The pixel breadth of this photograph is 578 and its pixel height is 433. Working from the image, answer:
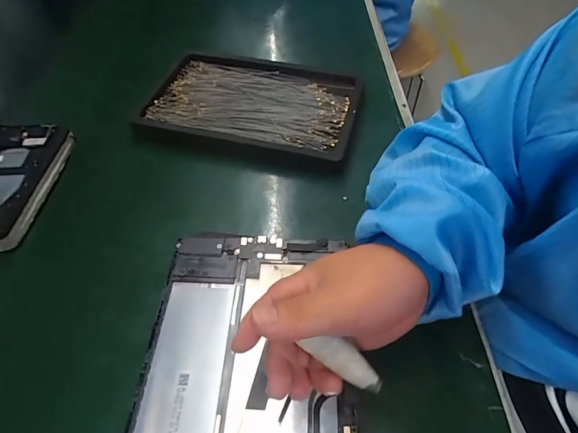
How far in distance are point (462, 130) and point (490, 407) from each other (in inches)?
7.75

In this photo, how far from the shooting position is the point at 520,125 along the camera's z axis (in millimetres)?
243

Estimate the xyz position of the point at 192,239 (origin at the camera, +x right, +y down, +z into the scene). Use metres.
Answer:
(-0.084, 0.020, 0.325)

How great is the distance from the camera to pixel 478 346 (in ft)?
0.927

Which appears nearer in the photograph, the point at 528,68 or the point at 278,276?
the point at 528,68

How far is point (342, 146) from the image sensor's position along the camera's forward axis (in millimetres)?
395

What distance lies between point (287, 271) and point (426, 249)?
12.9cm

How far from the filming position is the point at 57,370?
44.7 cm

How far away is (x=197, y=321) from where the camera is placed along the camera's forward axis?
0.388 m

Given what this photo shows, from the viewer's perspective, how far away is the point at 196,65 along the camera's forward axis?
1.580 ft

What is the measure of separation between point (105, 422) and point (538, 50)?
574 mm

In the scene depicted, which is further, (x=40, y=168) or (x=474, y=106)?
(x=40, y=168)

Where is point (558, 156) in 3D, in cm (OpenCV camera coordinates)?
(14.9, -3.3, 20.6)

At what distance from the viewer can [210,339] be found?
390 millimetres

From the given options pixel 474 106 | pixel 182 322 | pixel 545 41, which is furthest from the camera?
pixel 182 322

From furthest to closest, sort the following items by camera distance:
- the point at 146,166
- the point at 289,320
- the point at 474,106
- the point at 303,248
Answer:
1. the point at 146,166
2. the point at 303,248
3. the point at 474,106
4. the point at 289,320

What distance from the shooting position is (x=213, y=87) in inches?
17.73

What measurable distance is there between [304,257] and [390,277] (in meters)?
0.115

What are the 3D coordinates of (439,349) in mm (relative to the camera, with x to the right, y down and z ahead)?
(116, 102, 287)

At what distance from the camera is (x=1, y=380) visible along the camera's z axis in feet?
1.373

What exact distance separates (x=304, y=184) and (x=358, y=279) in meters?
0.186

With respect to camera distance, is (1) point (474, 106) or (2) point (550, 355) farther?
(1) point (474, 106)

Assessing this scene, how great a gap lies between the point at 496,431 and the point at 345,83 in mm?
377
